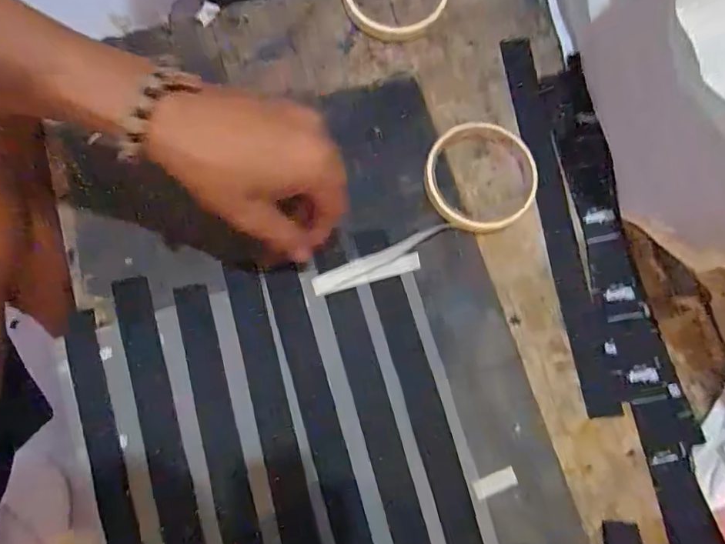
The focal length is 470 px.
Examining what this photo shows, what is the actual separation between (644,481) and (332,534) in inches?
8.95

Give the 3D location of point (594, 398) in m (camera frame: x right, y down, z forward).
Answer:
(0.172, 0.095, 0.357)

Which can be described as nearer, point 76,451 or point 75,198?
point 75,198

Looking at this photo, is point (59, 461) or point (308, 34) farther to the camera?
point (59, 461)

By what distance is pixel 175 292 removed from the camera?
1.105ft

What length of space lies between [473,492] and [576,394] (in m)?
0.11

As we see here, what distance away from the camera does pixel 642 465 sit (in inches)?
13.65

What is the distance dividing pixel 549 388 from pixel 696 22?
0.24m

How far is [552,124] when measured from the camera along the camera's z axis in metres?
0.40

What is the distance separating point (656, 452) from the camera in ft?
1.14

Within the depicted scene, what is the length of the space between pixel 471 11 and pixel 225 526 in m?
0.46

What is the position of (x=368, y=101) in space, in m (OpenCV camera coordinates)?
(0.003, -0.140, 0.392)

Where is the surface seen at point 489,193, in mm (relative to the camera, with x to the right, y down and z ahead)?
(102, -63, 389)

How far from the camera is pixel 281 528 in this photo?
0.33 meters

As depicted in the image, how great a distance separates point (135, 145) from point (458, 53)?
29.2cm

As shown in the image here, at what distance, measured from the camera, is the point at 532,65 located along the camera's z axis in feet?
1.36

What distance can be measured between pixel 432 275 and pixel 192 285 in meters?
0.18

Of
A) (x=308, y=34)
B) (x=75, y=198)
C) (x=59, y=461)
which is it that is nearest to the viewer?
(x=75, y=198)

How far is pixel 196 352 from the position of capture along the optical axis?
0.34m

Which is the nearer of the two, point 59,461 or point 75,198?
point 75,198

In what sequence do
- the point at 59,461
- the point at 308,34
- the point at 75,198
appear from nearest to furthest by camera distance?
1. the point at 75,198
2. the point at 308,34
3. the point at 59,461

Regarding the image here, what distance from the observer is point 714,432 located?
34.9 cm

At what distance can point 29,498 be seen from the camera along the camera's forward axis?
0.60 metres
